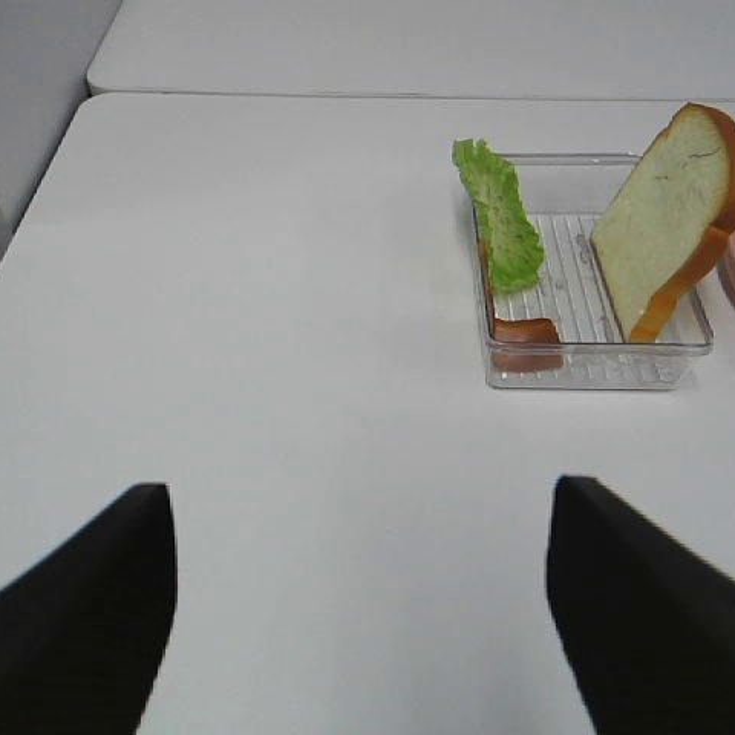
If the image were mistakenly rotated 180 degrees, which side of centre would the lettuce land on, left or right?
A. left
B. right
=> A
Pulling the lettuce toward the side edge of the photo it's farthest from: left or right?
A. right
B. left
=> B
